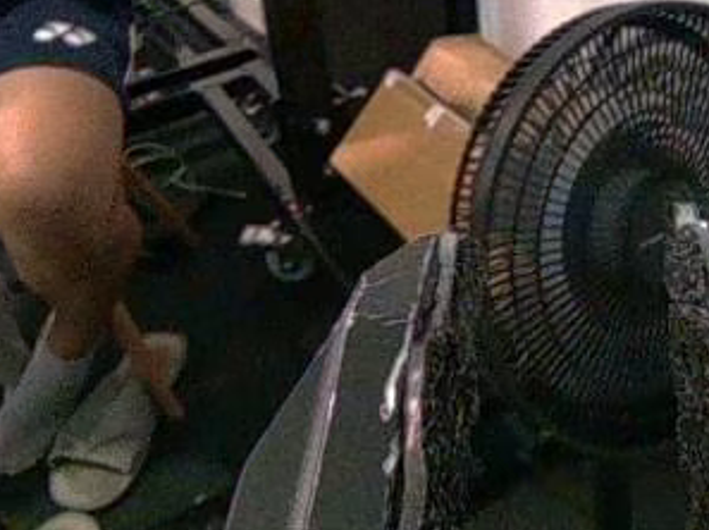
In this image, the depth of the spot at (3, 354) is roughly 122.3 cm.
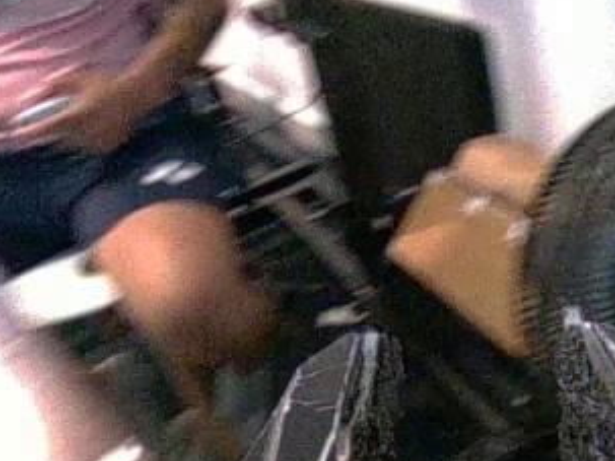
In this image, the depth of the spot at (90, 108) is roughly 104.4 cm.
